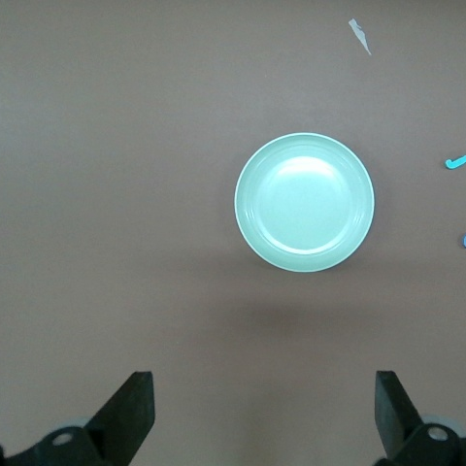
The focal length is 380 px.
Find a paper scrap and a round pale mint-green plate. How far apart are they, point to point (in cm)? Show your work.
Paper scrap: at (354, 24), depth ≈ 51.9 cm
Round pale mint-green plate: at (304, 196), depth ≈ 55.2 cm
Offset in the image plane ≈ 24.6 cm
Depth offset = 55.2 − 51.9 = 3.3 cm
Distance = √(offset in the image plane² + depth offset²) = √(24.6² + 3.3²) = 24.8 cm
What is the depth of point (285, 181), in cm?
54.9
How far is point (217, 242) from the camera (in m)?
0.572
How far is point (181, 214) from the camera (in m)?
0.568
